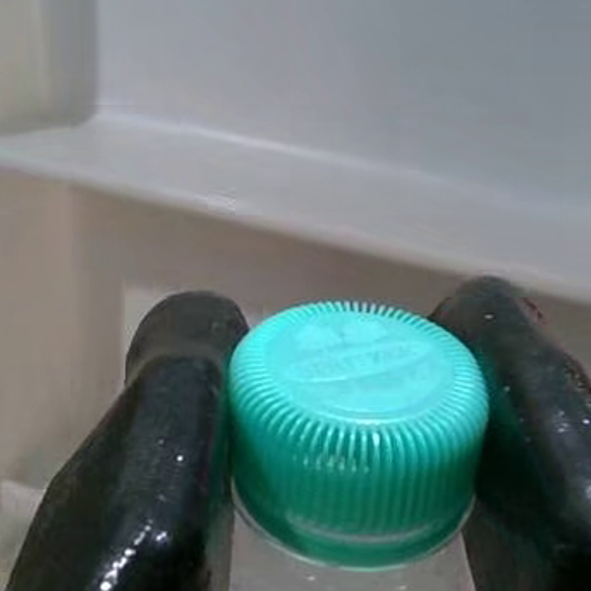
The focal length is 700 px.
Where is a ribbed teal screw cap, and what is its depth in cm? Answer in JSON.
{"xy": [356, 401], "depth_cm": 7.2}
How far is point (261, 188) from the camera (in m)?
0.300
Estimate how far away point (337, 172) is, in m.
0.315
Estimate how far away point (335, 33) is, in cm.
30.0
